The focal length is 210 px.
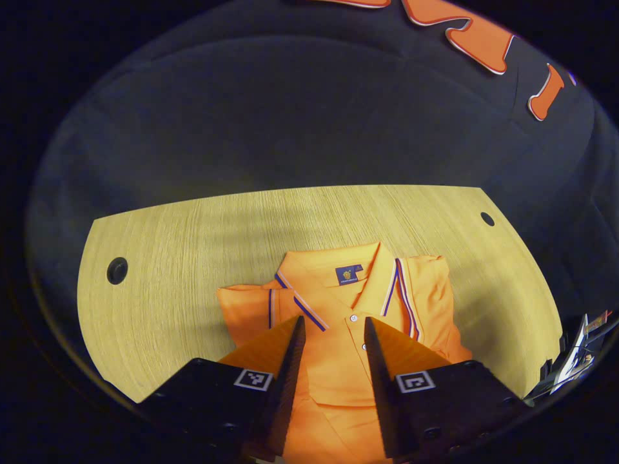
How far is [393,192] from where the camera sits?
0.411 meters

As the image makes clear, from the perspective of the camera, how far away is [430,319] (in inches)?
9.51

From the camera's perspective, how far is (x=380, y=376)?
0.075 metres

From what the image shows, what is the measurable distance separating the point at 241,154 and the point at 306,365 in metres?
0.350

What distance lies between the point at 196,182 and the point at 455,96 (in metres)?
0.493

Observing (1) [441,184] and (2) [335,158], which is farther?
(1) [441,184]

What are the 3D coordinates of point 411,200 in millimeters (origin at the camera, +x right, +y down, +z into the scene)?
(218, -80, 402)

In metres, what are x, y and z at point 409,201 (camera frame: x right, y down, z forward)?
(0.212, -0.076, 0.399)

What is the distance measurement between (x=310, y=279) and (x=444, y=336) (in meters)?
0.234

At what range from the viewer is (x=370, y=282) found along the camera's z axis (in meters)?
0.266

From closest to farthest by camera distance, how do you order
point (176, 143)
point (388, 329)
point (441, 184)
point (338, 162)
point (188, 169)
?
point (388, 329), point (176, 143), point (188, 169), point (338, 162), point (441, 184)

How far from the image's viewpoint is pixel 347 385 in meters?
0.179

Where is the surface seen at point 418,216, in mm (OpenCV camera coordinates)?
(219, -36, 373)

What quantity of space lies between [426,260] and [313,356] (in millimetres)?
239

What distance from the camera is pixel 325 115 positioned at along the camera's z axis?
259 mm

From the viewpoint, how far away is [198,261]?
0.913 feet

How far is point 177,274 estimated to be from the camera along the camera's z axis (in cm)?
26.1

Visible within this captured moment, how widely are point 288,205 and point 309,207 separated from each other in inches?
1.45

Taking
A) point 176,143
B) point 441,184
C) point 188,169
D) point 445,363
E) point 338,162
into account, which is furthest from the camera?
point 441,184

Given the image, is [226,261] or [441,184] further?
[441,184]

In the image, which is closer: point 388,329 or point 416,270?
point 388,329

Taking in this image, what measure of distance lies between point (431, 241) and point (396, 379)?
0.341m

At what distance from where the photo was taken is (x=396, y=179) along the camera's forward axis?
1.374ft
